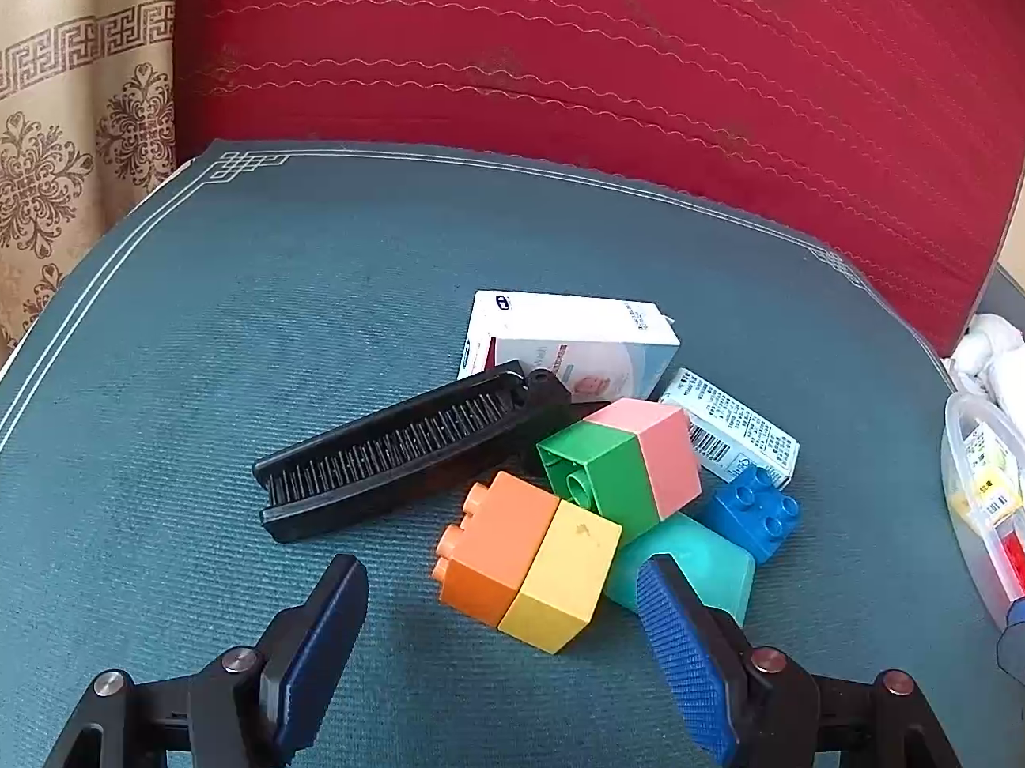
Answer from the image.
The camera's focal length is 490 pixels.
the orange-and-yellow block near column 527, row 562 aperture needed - 1.7in
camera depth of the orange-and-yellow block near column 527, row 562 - 4.6in
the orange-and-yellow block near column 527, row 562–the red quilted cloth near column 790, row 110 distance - 27.4in
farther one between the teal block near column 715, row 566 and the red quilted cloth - The red quilted cloth
